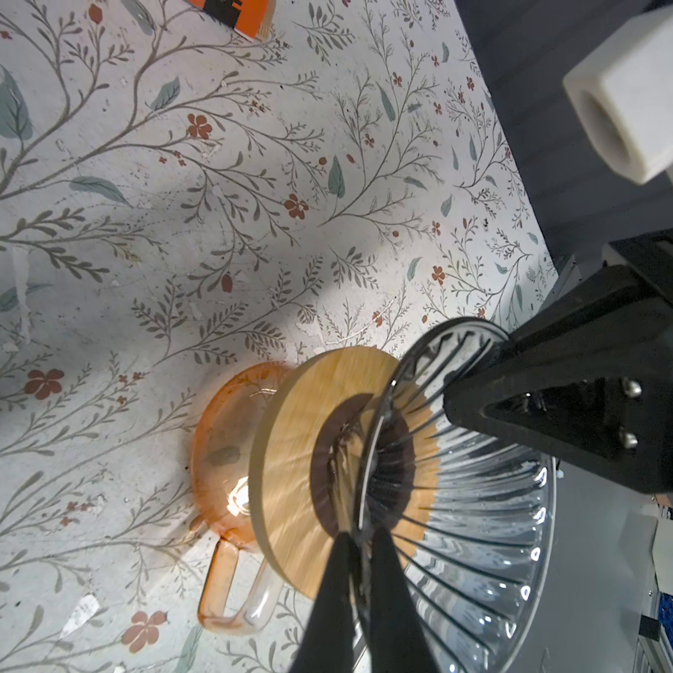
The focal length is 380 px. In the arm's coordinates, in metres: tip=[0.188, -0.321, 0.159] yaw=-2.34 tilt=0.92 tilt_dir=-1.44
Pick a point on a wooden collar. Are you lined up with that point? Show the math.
Wooden collar: pixel (294, 455)
Where the gripper would land if lowered straight down: (262, 516)
Error right in the picture ≈ 0.011 m
Error up in the picture ≈ 0.019 m
Picture right, in the arm's axes = (cos(yaw), sin(yaw)) = (cos(-2.34), sin(-2.34)) = (-0.696, -0.718)
Picture up, in the arm's axes = (-sin(yaw), cos(yaw)) = (0.718, -0.696)
Move = error right · picture right + error up · picture up = 0.011 · (-0.696, -0.718) + 0.019 · (0.718, -0.696) = (0.006, -0.021) m
Target = tip + move = (0.188, -0.321) + (0.006, -0.021) = (0.194, -0.342) m
Distance to move = √(0.006² + (-0.021)²) = 0.022 m
Lined up (within 0.02 m)? 0.022 ≥ 0.02, so no
